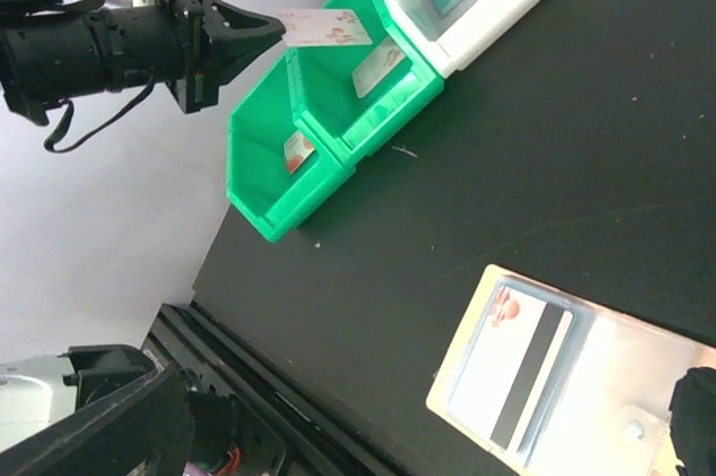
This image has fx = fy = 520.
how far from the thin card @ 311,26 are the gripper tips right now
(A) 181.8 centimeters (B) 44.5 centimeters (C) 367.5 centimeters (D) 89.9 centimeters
B
